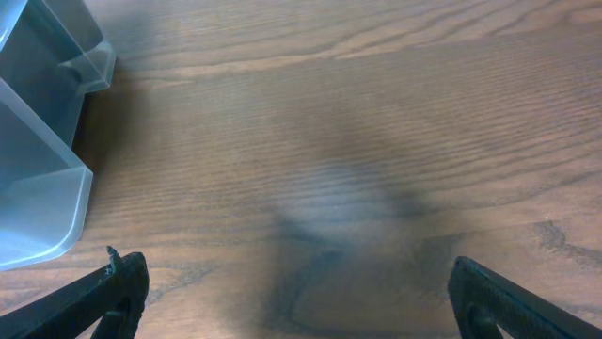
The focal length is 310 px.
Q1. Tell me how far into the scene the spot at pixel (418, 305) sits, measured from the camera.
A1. I'd say 170 millimeters.

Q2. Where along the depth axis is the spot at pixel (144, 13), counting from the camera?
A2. Close to 364 millimeters.

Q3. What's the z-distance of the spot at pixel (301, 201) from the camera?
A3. Estimated at 212 millimeters.

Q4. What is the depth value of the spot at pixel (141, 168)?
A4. It's 241 millimeters away.

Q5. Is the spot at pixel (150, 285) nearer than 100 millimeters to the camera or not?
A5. No.

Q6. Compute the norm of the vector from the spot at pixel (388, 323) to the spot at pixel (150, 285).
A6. The distance is about 145 millimeters.

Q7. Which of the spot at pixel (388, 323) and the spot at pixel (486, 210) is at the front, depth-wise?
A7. Should be the spot at pixel (388, 323).

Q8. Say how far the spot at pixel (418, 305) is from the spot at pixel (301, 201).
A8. That's roughly 94 millimeters.

